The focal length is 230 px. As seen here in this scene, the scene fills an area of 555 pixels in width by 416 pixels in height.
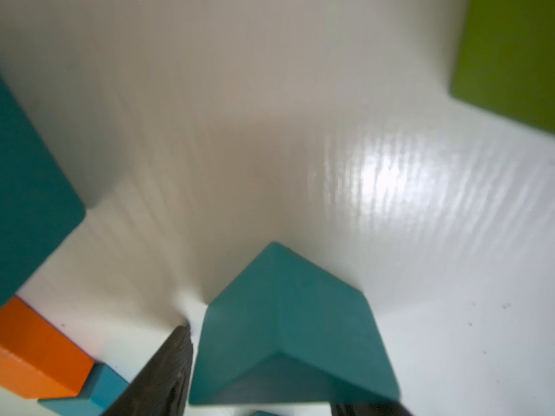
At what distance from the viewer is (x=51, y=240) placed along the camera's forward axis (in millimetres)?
49

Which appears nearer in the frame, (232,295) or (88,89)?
(88,89)

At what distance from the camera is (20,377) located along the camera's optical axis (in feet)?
0.28

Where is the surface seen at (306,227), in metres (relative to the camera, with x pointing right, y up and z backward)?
(0.008, -0.005, -0.067)

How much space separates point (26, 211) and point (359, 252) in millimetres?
84

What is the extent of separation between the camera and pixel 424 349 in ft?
0.35

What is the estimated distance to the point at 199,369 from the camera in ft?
0.22

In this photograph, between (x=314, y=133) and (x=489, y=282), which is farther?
(x=489, y=282)

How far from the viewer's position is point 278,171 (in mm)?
56

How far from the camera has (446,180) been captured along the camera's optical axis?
6.0 centimetres

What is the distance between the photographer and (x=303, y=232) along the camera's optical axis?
0.222 ft

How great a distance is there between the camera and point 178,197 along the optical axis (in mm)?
59

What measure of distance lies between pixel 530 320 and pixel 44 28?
16.4 centimetres

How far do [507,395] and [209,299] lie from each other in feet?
0.56

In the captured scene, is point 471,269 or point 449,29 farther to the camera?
point 471,269

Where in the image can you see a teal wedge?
(285, 323)

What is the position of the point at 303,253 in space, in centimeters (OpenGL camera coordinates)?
(0.8, -1.3, -7.3)

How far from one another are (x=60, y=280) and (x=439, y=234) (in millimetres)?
123
